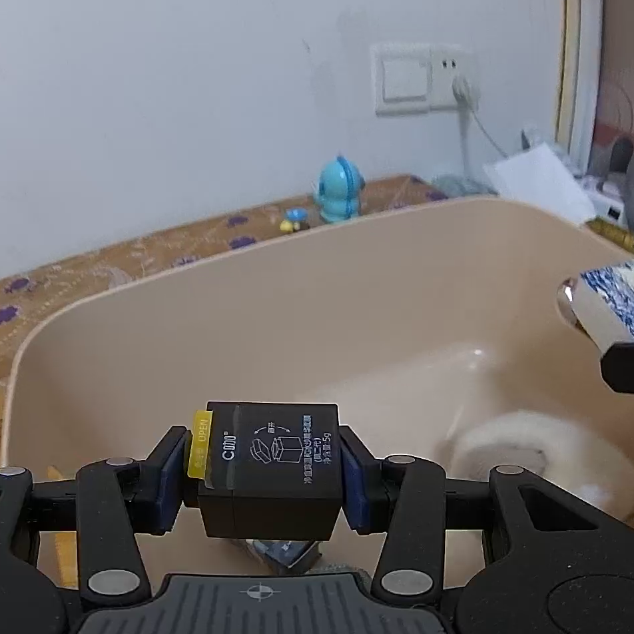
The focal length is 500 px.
If this photo were cut into a left photo and a right photo, which one, right or left, would the beige bin located at 419,319 mostly be missing from?
left
If the beige bin located at 419,319 were knocked straight sideways toward the farther of the photo's left and right edges, which edge would it head for, left or right?
left
